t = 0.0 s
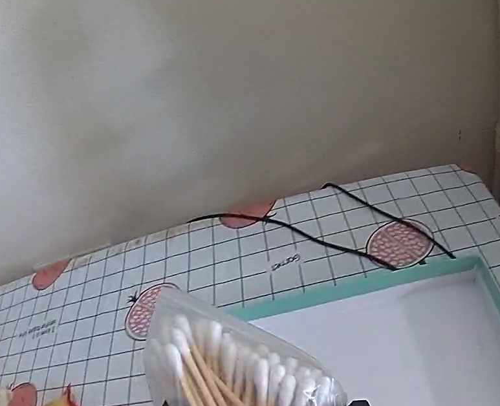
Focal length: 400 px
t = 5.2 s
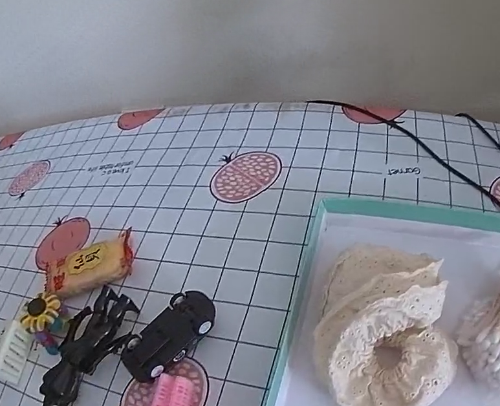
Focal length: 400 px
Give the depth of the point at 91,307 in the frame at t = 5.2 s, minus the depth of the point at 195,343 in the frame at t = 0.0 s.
200mm.
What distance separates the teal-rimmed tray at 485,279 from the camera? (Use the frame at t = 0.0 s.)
278mm.
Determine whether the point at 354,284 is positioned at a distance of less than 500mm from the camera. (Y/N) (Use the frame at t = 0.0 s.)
Y.
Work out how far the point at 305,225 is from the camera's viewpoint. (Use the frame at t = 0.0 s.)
427mm.
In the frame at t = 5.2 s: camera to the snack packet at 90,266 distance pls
313mm.
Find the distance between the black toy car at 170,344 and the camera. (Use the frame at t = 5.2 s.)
249mm.
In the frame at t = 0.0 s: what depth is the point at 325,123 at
497mm.
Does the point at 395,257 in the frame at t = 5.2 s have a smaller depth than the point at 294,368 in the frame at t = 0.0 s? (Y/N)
N.
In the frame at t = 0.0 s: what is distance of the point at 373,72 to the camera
454mm.
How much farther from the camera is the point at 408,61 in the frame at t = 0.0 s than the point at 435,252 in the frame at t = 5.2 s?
169mm.
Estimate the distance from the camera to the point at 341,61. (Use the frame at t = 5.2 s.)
471mm.
